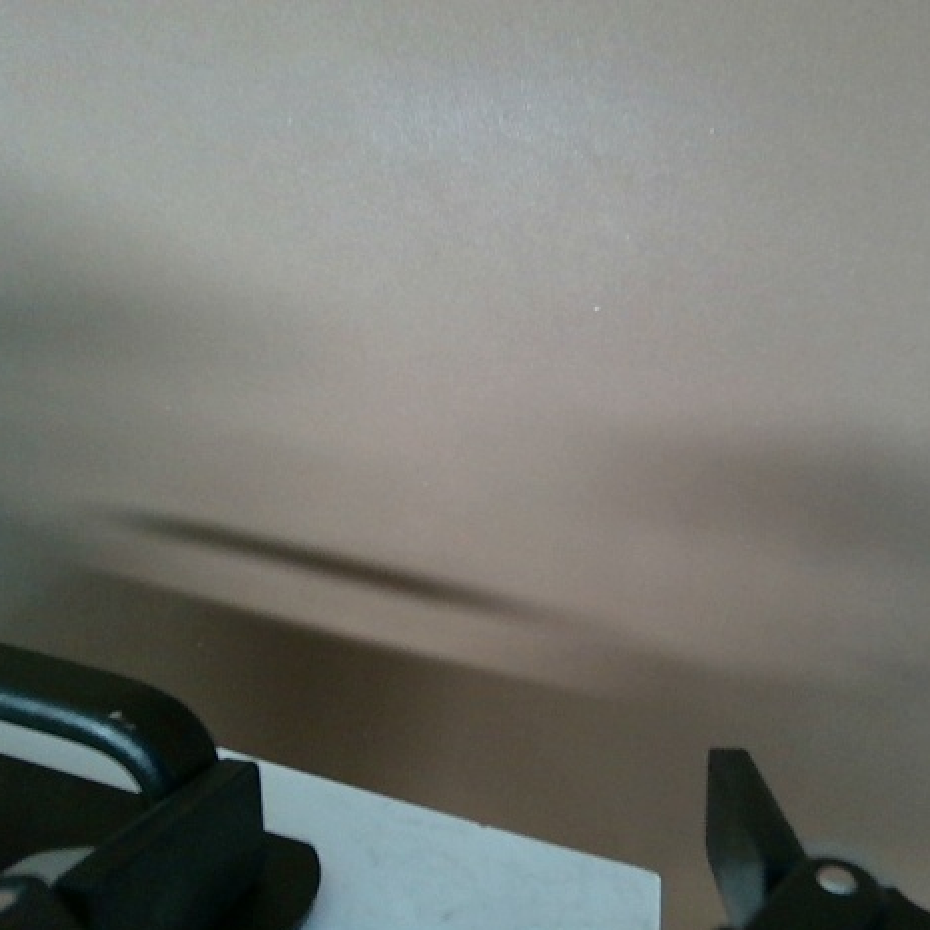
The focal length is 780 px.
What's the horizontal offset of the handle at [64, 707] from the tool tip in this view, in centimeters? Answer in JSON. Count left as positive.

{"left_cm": 7}

